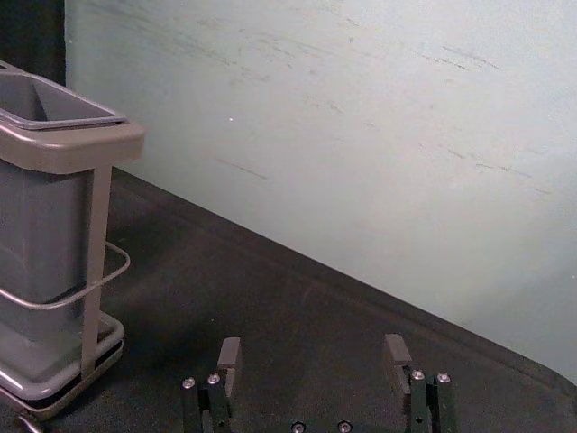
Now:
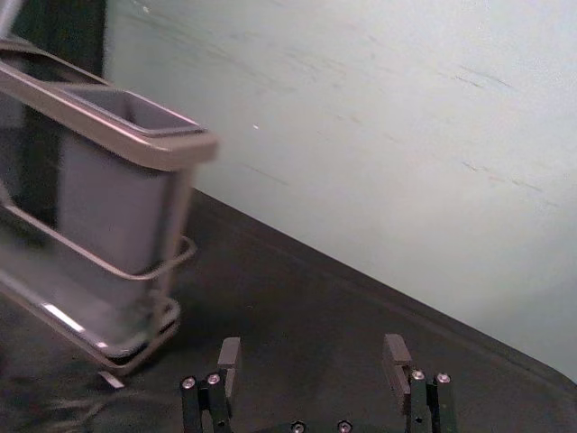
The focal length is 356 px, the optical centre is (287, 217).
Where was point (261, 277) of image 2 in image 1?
[228, 285]
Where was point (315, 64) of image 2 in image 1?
[289, 50]
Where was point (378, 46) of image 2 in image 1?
[355, 28]
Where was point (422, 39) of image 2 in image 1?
[402, 19]
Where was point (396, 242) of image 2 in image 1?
[382, 235]
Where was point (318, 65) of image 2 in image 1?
[293, 50]
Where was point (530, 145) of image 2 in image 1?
[518, 129]
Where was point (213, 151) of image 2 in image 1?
[140, 145]
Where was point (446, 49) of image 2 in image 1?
[428, 29]
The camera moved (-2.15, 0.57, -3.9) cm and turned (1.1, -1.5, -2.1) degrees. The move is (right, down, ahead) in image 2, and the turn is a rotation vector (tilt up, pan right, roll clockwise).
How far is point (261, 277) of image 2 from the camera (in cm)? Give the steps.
In image 1: (228, 285)
Lens distortion: small
Corrected for the turn = (228, 285) rotated by (-1.1, 1.5, 2.1) degrees = (235, 290)
Disparity in x = 235 − 261 = -26 px
Pixels from centre = 235 − 287 = -52 px
Depth = (focal length × move right − pixels from centre × move ahead) / disparity = (356 × (-2.15) − (-52) × (-3.9)) / (-26) = (-765.4 − 202.8) / (-26) = -968.2 / (-26) = 37.2 cm
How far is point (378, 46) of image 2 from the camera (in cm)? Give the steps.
In image 1: (355, 28)
Lens distortion: small
Corrected for the turn = (355, 28) rotated by (-1.1, 1.5, 2.1) degrees = (371, 38)
Disparity in y = 38 − 46 = -8 px, too small to triangulate
Estimated depth ≈ 63.7 cm
